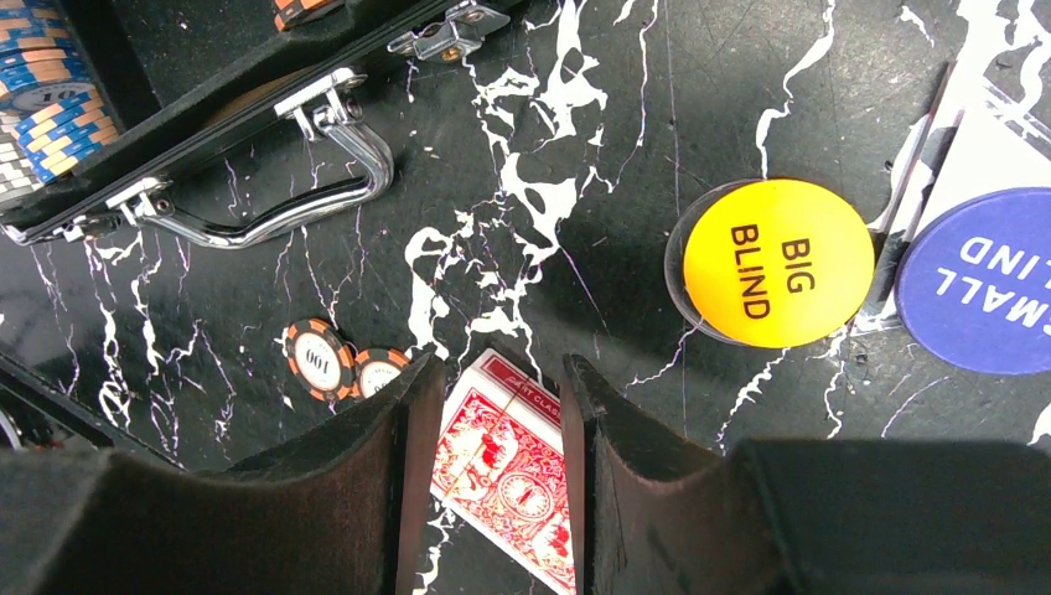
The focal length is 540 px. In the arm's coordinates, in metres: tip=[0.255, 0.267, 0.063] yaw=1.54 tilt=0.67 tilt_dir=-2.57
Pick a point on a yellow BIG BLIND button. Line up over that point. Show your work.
Yellow BIG BLIND button: at (780, 263)
Going straight down, the gripper lands at: (558, 311)
Gap right in the picture ≈ 0.069 m
Gap up in the picture ≈ 0.027 m
Picture right, in the arm's axes = (cos(yaw), sin(yaw)) = (cos(1.54), sin(1.54)) = (0.031, 1.000)
Picture up, in the arm's axes = (-sin(yaw), cos(yaw)) = (-1.000, 0.031)
Move = gap right · picture right + gap up · picture up = 0.069 · (0.031, 1.000) + 0.027 · (-1.000, 0.031) = (-0.025, 0.070) m
Target = tip + move = (0.255, 0.267) + (-0.025, 0.070) = (0.230, 0.337) m
Length of the move = √((-0.025)² + 0.070²) = 0.074 m
Already lined up (within 0.02 m)? 0.074 ≥ 0.02, so no
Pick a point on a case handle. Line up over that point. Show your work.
Case handle: at (298, 205)
Going straight down, the gripper lands at: (558, 311)
Gap right in the picture ≈ -0.102 m
Gap up in the picture ≈ 0.034 m
Picture right, in the arm's axes = (cos(yaw), sin(yaw)) = (cos(1.54), sin(1.54)) = (0.031, 1.000)
Picture up, in the arm's axes = (-sin(yaw), cos(yaw)) = (-1.000, 0.031)
Move = gap right · picture right + gap up · picture up = -0.102 · (0.031, 1.000) + 0.034 · (-1.000, 0.031) = (-0.037, -0.101) m
Target = tip + move = (0.255, 0.267) + (-0.037, -0.101) = (0.218, 0.166) m
Length of the move = √((-0.037)² + (-0.101)²) = 0.108 m
Already lined up (within 0.02 m)? 0.108 ≥ 0.02, so no
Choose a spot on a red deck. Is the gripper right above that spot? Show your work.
Red deck: at (508, 476)
Going straight down, the gripper lands at: (558, 311)
Gap right in the picture ≈ -0.012 m
Gap up in the picture ≈ -0.062 m
Picture right, in the arm's axes = (cos(yaw), sin(yaw)) = (cos(1.54), sin(1.54)) = (0.031, 1.000)
Picture up, in the arm's axes = (-sin(yaw), cos(yaw)) = (-1.000, 0.031)
Move = gap right · picture right + gap up · picture up = -0.012 · (0.031, 1.000) + (-0.062) · (-1.000, 0.031) = (0.062, -0.014) m
Target = tip + move = (0.255, 0.267) + (0.062, -0.014) = (0.317, 0.253) m
Length of the move = √(0.062² + (-0.014)²) = 0.064 m
Lined up (within 0.02 m)? 0.064 ≥ 0.02, so no
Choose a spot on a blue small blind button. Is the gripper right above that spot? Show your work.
Blue small blind button: at (979, 279)
Going straight down, the gripper lands at: (558, 311)
Gap right in the picture ≈ 0.114 m
Gap up in the picture ≈ 0.028 m
Picture right, in the arm's axes = (cos(yaw), sin(yaw)) = (cos(1.54), sin(1.54)) = (0.031, 1.000)
Picture up, in the arm's axes = (-sin(yaw), cos(yaw)) = (-1.000, 0.031)
Move = gap right · picture right + gap up · picture up = 0.114 · (0.031, 1.000) + 0.028 · (-1.000, 0.031) = (-0.024, 0.115) m
Target = tip + move = (0.255, 0.267) + (-0.024, 0.115) = (0.231, 0.382) m
Length of the move = √((-0.024)² + 0.115²) = 0.117 m
Lined up (within 0.02 m)? 0.117 ≥ 0.02, so no
